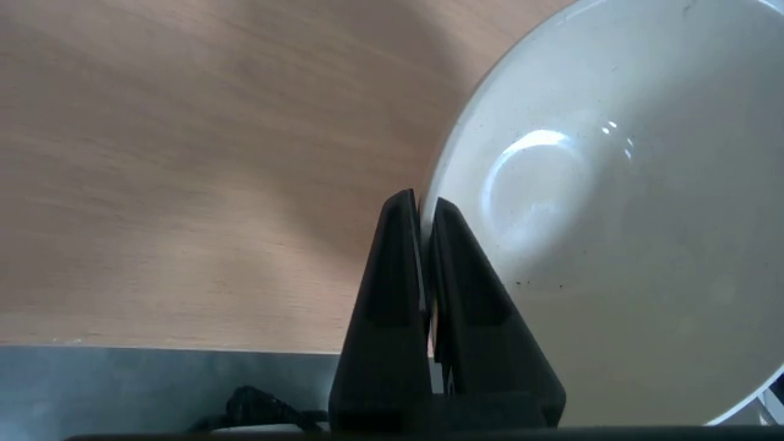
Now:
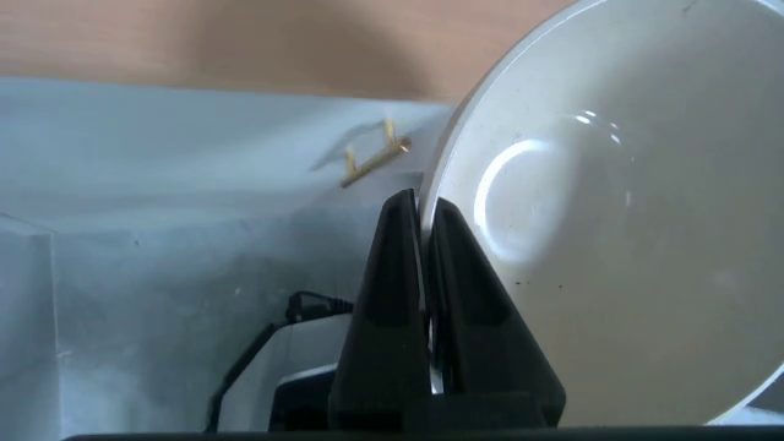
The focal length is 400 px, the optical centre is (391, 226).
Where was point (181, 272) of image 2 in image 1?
hidden
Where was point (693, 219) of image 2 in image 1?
out of view
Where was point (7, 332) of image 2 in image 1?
out of view
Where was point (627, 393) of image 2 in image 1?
out of view
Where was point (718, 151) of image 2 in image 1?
out of view
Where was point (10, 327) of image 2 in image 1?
out of view
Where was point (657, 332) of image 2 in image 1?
out of view
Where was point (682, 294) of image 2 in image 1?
out of view
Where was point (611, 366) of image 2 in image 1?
out of view
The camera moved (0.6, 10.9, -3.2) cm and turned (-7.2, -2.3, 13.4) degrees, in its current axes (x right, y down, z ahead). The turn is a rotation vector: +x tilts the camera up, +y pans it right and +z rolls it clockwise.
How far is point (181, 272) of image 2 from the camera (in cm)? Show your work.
Match in image 1: hidden, so can't triangulate
Depth by eye ≈ 78.9 cm
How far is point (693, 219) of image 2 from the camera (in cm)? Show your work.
Match in image 1: out of view, so can't triangulate
Depth by eye ≈ 16.3 cm
